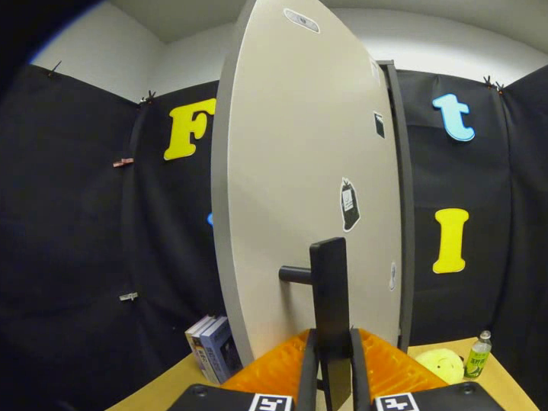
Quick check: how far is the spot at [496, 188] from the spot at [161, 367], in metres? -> 1.728 m
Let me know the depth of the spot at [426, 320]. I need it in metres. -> 0.755 m
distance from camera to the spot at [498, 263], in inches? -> 26.5 in
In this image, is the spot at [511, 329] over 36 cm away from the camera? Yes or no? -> yes
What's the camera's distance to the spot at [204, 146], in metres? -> 0.989 m
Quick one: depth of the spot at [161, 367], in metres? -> 0.839 m
